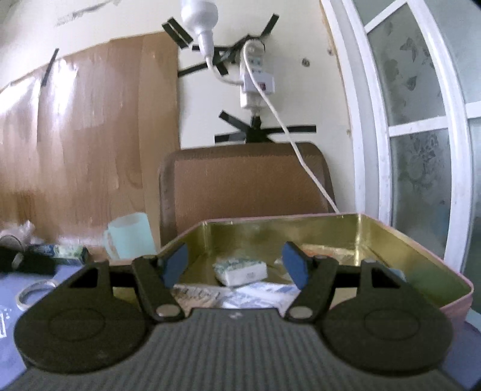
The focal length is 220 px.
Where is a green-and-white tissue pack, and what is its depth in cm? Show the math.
Pixel: (240, 271)
Edges: (215, 274), (267, 266)
Apparent span = sqrt((267 - 215)^2 + (274 - 266)^2) = 53 px
Real span ≈ 6.9 cm
Depth = focal length * real span / apparent span = 220 * 6.9 / 53 = 28.6 cm
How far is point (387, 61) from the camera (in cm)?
34.8
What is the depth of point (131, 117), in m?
0.43
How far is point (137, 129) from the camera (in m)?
0.43
